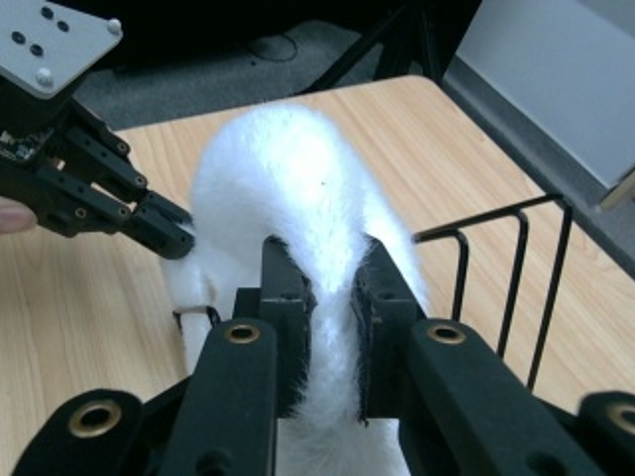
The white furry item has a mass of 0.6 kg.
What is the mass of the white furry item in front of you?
0.6 kg

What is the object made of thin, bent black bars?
a black wire rack

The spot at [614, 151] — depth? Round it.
51 inches.

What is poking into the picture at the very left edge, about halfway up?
a person's finger

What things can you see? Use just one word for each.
table, fur, rack, gripper, finger, carpet, wall

